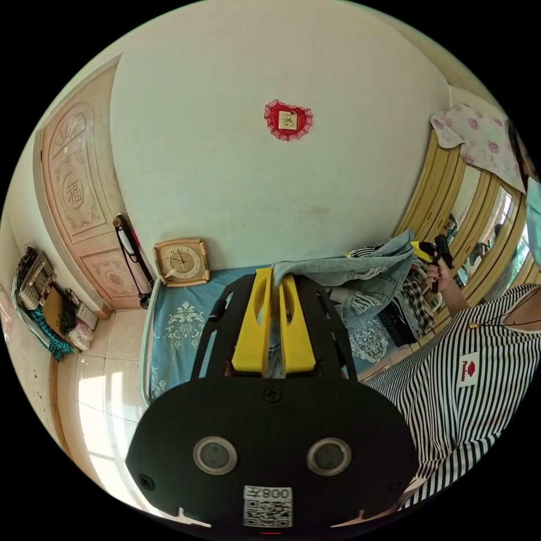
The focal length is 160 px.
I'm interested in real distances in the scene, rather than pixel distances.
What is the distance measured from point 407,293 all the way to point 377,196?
1.011 meters

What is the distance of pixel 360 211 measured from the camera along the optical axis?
1410 millimetres

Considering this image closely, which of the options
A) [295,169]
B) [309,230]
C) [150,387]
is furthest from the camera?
[309,230]

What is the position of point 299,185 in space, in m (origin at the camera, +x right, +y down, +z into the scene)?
(0.199, -0.691, 1.099)

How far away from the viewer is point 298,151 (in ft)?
2.973

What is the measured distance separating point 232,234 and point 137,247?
2.782 ft

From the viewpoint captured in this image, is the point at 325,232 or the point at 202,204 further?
the point at 325,232

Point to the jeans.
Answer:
(349, 270)

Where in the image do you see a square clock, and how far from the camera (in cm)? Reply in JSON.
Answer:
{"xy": [180, 262], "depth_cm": 119.5}

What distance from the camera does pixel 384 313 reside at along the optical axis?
1.160 meters

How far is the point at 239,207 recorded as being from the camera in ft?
3.607

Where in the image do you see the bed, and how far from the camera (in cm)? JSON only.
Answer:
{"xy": [174, 332], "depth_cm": 98.0}

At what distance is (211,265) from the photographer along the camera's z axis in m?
1.390

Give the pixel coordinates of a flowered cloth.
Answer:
(479, 135)

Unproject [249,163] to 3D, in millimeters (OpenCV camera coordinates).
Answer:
(-157, -747, 895)

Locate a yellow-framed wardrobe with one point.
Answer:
[451,203]

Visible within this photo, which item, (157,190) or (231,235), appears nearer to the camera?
(157,190)

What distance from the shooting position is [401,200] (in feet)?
4.644

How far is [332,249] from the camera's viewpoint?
1.676m

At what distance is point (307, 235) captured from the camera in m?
1.457

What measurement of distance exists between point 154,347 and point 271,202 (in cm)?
138.2

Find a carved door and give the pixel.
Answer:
(76, 191)

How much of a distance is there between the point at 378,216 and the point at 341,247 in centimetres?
58.3
